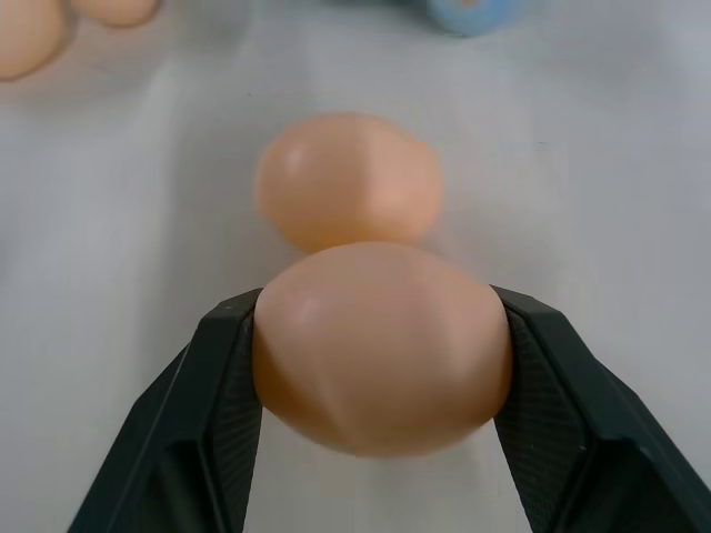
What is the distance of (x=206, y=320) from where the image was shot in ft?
0.25

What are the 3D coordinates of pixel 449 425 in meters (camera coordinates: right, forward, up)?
(0.017, 0.073, -0.027)

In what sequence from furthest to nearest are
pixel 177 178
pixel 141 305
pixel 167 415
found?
pixel 177 178
pixel 141 305
pixel 167 415

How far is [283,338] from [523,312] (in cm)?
4.3

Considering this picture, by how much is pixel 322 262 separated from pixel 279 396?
2.6 cm

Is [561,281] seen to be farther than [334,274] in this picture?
Yes

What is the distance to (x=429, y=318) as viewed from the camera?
0.243ft

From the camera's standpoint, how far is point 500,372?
7.6 centimetres

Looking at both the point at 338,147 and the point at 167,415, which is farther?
the point at 338,147

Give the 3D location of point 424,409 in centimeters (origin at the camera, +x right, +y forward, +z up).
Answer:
(1.2, 7.1, -2.3)

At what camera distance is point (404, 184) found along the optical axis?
0.341 feet

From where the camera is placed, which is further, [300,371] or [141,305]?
[141,305]

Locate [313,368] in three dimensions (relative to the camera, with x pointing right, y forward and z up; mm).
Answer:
(-6, 73, -17)

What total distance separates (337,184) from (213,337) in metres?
0.05

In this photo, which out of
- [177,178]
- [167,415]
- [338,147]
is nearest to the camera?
[167,415]

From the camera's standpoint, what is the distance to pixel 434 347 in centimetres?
7.2

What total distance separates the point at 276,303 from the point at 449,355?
0.105ft

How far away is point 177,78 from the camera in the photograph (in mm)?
176

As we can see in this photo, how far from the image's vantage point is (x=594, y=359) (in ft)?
0.22

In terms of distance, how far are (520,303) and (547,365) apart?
0.059 feet

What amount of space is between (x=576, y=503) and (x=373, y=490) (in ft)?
0.11

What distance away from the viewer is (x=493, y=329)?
0.08m

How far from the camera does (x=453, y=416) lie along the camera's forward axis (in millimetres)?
72
